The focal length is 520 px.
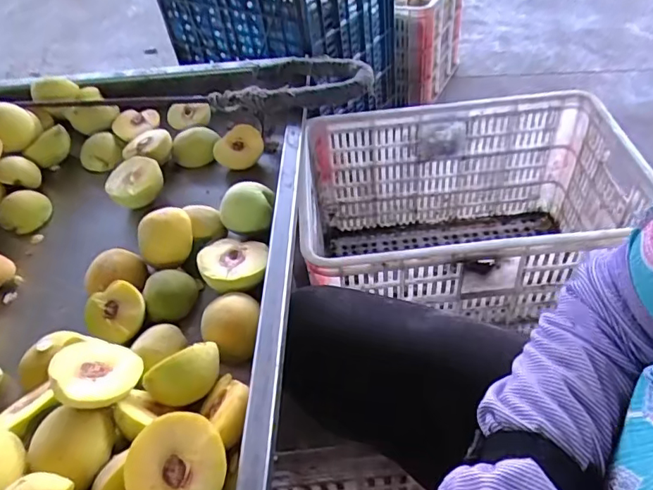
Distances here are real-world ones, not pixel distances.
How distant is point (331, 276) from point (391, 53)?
1.736ft

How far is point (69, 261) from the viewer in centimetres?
58.6

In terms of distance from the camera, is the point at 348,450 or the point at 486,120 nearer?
the point at 348,450

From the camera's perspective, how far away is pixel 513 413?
0.956ft

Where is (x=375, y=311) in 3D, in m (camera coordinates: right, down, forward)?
(0.047, 0.064, 0.496)

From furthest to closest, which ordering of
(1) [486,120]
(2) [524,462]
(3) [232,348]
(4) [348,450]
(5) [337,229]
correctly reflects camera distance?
(5) [337,229] > (1) [486,120] > (4) [348,450] > (3) [232,348] > (2) [524,462]

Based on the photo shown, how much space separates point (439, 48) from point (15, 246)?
36.41 inches

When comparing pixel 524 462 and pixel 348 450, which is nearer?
pixel 524 462

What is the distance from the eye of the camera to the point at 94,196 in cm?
66.5

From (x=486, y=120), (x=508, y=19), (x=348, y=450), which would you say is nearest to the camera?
(x=348, y=450)

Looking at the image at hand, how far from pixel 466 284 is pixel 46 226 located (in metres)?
0.548

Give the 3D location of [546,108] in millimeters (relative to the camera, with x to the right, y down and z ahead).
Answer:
(370, -231, 857)

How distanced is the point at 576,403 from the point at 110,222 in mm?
534

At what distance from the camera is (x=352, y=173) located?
0.946m

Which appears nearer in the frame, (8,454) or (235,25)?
(8,454)

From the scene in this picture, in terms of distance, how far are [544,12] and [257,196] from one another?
47.27 inches

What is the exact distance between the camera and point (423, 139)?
895mm

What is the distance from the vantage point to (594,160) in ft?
2.743

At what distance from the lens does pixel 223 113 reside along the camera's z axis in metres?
0.676

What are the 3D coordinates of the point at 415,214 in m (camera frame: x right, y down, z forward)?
(0.179, -0.061, 1.022)

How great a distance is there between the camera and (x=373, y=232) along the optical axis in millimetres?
1040

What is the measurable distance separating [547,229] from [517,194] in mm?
100

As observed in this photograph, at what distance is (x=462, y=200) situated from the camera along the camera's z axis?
1004mm
